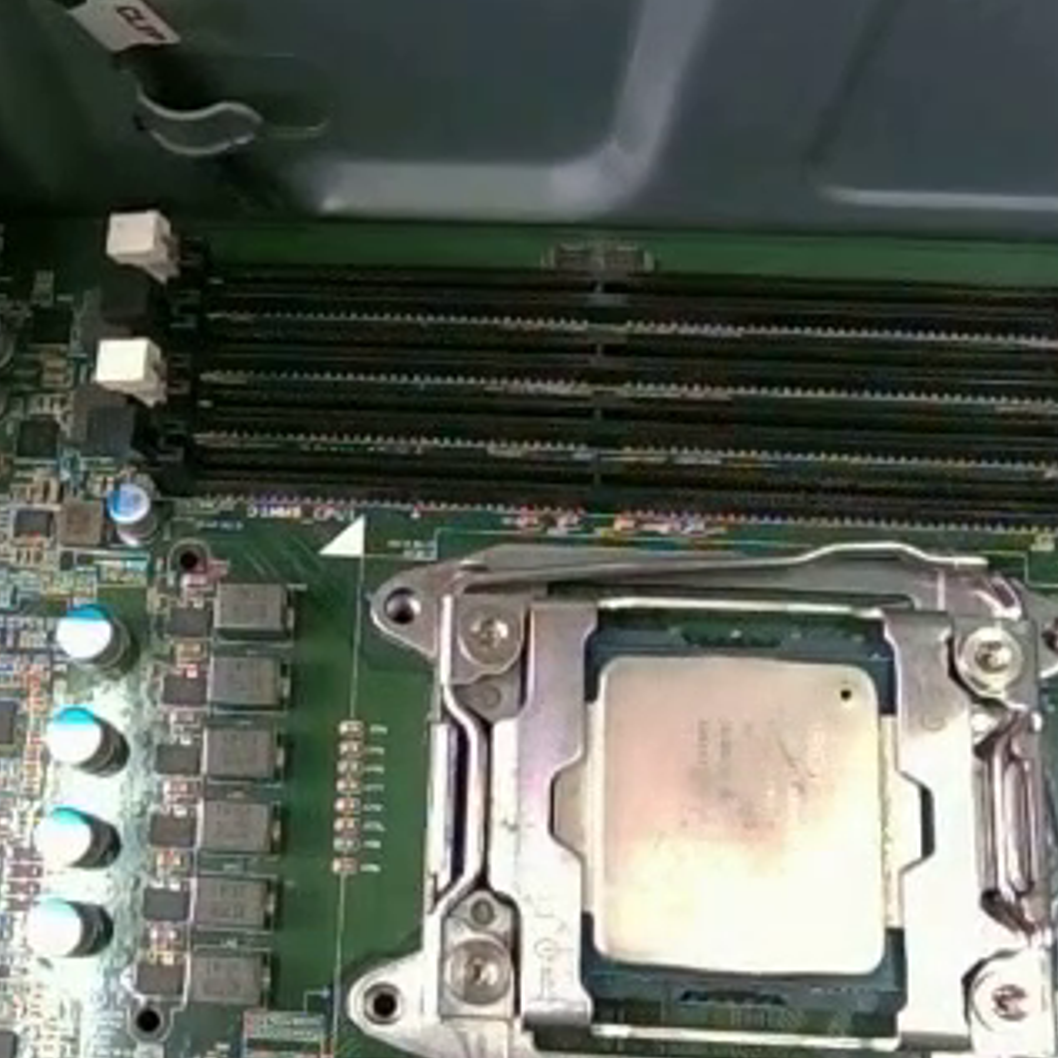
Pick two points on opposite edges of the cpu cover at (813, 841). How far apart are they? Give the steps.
Physical span ~ 8.4 cm
Endpoints: (423, 845), (1048, 839)
Apparent span = sqrt((1048 - 423)**2 + (845 - 839)**2) = 625 px
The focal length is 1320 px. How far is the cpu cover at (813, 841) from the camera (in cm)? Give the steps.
Depth = focal length * physical span / apparent span = 1320 * 8.4 / 625 = 17.7 cm
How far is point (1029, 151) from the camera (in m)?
0.185
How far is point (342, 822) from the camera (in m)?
0.186
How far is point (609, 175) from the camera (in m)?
0.200
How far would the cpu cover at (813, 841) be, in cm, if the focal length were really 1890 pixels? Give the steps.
Depth = focal length * physical span / apparent span = 1890 * 8.4 / 625 = 25.4 cm
